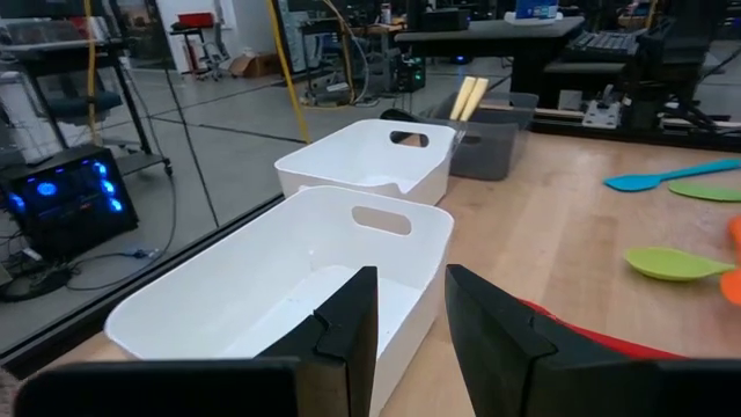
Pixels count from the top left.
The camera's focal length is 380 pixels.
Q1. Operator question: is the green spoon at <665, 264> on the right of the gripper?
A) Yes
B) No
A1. A

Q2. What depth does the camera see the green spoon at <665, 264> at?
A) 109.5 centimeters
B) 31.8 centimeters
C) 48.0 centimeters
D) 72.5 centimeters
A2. B

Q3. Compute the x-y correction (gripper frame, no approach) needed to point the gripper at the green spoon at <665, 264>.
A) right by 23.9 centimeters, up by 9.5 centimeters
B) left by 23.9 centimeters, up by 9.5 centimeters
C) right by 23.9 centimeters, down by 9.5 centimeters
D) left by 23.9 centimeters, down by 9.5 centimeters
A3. C

